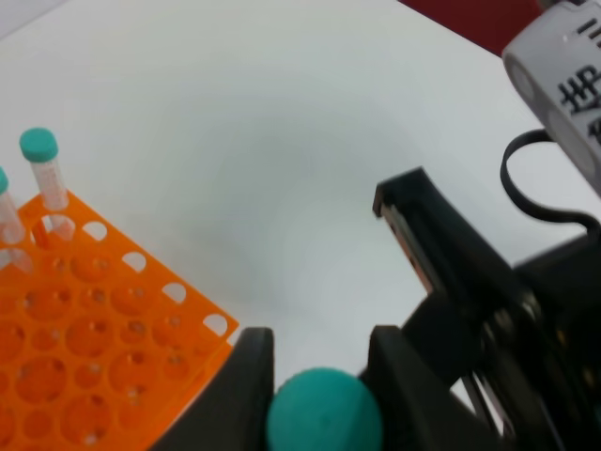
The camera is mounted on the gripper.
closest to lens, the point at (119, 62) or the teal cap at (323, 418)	teal cap at (323, 418)
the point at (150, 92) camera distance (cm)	50.8
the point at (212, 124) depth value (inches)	19.8
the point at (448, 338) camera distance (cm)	18.3
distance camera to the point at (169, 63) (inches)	20.9
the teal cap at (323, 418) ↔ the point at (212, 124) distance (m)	0.429
